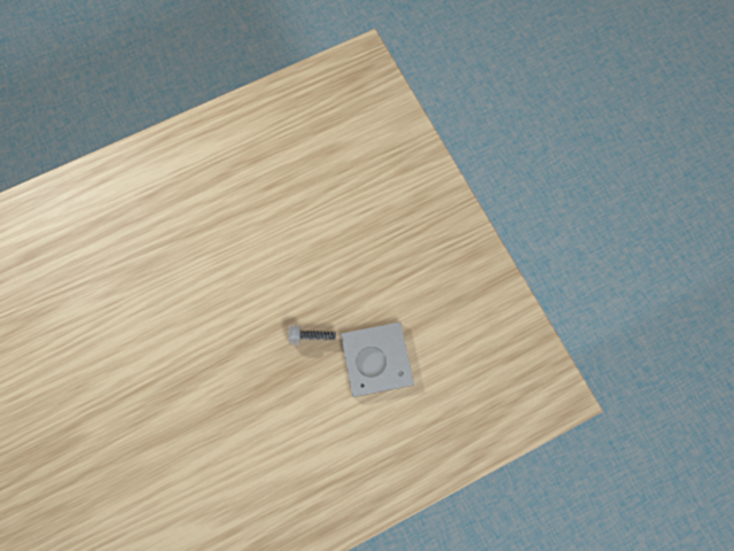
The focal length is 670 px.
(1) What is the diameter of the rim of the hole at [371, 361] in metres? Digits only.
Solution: 0.03
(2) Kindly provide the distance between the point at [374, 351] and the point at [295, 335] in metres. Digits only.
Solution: 0.09
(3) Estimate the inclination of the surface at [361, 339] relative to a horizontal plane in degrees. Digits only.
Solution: 0
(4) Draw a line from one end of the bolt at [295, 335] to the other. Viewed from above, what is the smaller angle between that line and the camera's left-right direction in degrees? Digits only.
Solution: 1
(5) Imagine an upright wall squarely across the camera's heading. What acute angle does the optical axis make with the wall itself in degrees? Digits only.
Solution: 16
